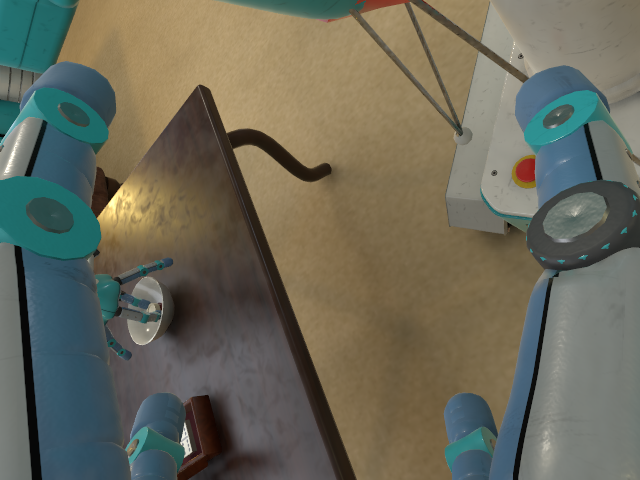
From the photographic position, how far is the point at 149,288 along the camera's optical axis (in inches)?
31.02

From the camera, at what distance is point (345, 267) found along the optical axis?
3.539ft

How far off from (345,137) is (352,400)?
0.650m

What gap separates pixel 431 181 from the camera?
0.966 m

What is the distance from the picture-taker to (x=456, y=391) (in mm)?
858

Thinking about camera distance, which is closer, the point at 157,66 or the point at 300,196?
the point at 300,196

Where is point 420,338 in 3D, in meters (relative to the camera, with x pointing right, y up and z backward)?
(0.211, -0.207, -0.923)

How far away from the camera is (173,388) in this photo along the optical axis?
729 mm

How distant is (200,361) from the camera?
0.694m

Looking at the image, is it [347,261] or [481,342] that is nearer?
[481,342]

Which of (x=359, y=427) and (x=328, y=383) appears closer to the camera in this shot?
(x=359, y=427)

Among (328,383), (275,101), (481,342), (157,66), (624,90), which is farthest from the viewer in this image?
(157,66)

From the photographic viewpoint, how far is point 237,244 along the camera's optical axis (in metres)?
0.682

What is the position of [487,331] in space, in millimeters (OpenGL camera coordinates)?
(320, -175, -839)

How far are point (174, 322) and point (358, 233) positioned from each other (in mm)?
492

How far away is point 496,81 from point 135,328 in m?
0.770

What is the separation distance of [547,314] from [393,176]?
3.284 ft

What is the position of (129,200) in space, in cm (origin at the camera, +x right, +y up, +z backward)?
(-40.6, 8.4, -93.7)

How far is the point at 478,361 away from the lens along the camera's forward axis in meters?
0.840

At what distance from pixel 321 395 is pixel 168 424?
0.444 meters

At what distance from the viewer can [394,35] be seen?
1.098 m

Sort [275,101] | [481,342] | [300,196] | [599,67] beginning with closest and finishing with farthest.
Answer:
1. [599,67]
2. [481,342]
3. [300,196]
4. [275,101]

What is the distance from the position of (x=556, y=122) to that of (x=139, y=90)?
2.180 m
